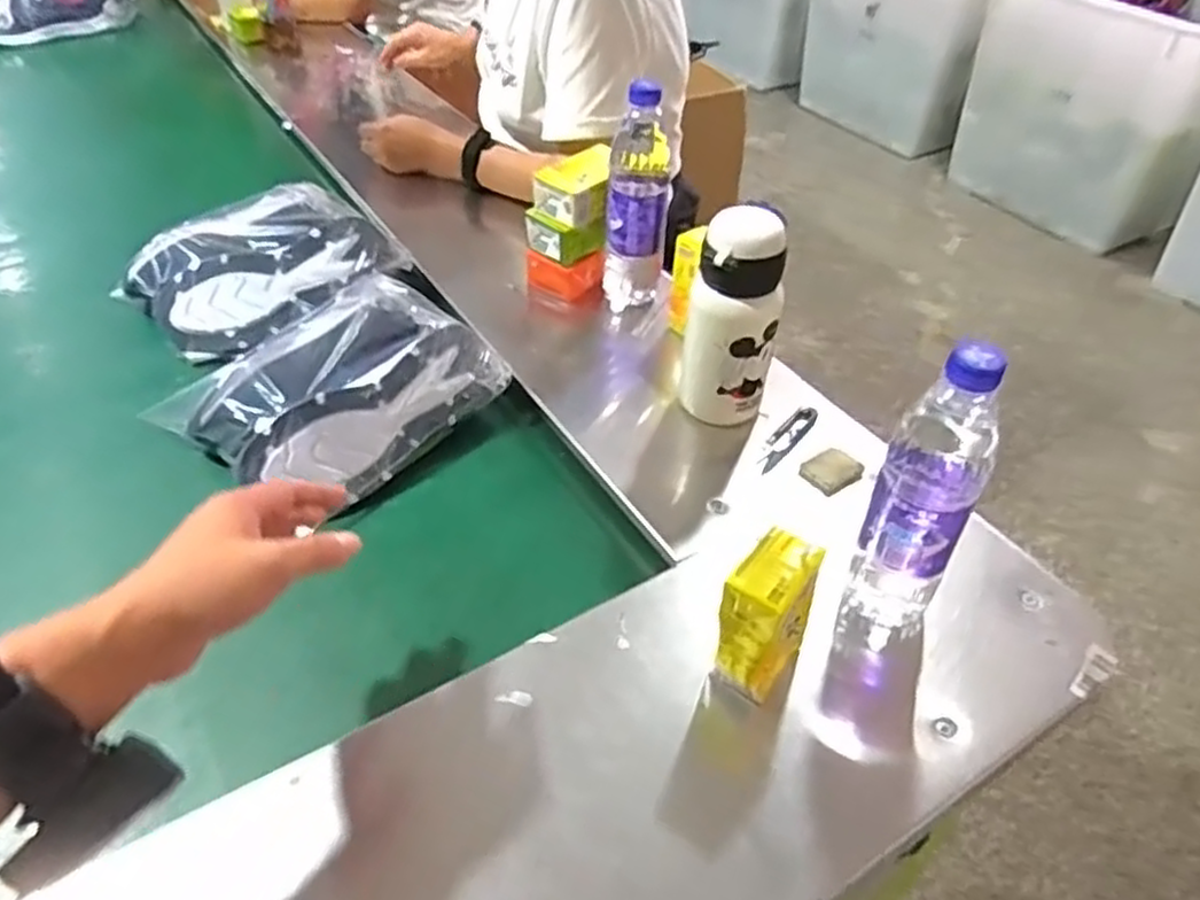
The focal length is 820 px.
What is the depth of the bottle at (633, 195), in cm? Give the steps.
Endpoints: (642, 78), (623, 311)
Actual size ≈ 24.2 cm
Size in pixels = sqrt((642 - 623)^2 + (311 - 78)^2) = 234 px
Distance = focal length * actual size / size in pixels = 820 * 24.2 / 234 = 84.8 cm
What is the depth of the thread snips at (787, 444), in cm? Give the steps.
Endpoints: (817, 412), (759, 472)
Actual size ≈ 7.6 cm
Size in pixels = sqrt((817 - 759)^2 + (472 - 412)^2) = 83 px
Distance = focal length * actual size / size in pixels = 820 * 7.6 / 83 = 75.1 cm
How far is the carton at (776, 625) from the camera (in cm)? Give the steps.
Endpoints: (786, 530), (744, 695)
Actual size ≈ 11.3 cm
Size in pixels = sqrt((786 - 744)^2 + (695 - 530)^2) = 170 px
Distance = focal length * actual size / size in pixels = 820 * 11.3 / 170 = 54.5 cm
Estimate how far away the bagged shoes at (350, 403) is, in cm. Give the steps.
Endpoints: (144, 416), (509, 372)
Actual size ≈ 34.9 cm
Size in pixels = sqrt((509 - 144)^2 + (416 - 372)^2) = 368 px
Distance = focal length * actual size / size in pixels = 820 * 34.9 / 368 = 77.8 cm
